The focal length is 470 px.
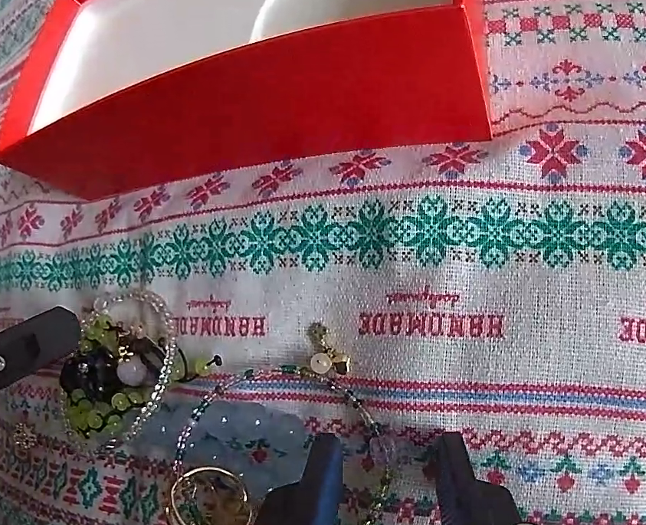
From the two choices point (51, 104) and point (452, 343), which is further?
point (51, 104)

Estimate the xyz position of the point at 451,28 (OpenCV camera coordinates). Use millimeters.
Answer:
(26, -52, 92)

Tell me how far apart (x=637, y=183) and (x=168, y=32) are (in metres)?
0.169

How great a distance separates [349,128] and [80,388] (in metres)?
0.141

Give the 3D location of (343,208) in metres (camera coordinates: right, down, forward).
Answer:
(0.006, -0.017, 0.146)

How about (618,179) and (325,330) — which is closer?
(618,179)

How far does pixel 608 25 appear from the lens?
5.06 inches

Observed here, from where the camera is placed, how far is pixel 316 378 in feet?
0.465

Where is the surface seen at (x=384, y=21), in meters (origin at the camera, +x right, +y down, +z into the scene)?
(0.011, -0.053, 0.093)

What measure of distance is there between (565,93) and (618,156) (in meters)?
0.030

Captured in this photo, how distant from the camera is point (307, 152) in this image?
0.154 meters

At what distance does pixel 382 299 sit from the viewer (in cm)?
13.8

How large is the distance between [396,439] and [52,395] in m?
0.164

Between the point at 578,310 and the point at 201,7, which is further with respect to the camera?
the point at 201,7

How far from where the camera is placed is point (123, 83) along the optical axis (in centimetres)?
16.4

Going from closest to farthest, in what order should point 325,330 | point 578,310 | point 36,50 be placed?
point 578,310
point 325,330
point 36,50

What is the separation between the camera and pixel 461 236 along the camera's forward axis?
0.131 meters

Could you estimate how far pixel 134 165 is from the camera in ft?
0.559

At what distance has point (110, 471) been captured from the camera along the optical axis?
0.554 ft

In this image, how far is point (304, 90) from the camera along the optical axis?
0.398ft

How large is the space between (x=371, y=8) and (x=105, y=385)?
0.161 m

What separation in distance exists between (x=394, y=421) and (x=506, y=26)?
0.464ft

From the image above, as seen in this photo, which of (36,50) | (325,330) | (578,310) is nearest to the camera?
(578,310)
